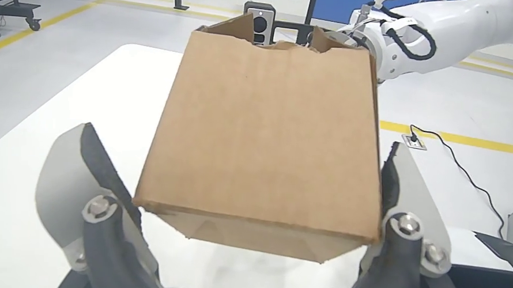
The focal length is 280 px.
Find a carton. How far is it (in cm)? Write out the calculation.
Pixel: (270, 135)
Edges: (154, 135), (378, 159)
Size in the image = sqrt((378 - 154)^2 + (159 - 135)^2) = 225 px
True size: about 8.3 cm
Depth = focal length * true size / size in the image = 280 * 8.3 / 225 = 10.3 cm
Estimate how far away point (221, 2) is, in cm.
294.6
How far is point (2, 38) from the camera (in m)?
1.893
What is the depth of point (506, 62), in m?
3.044
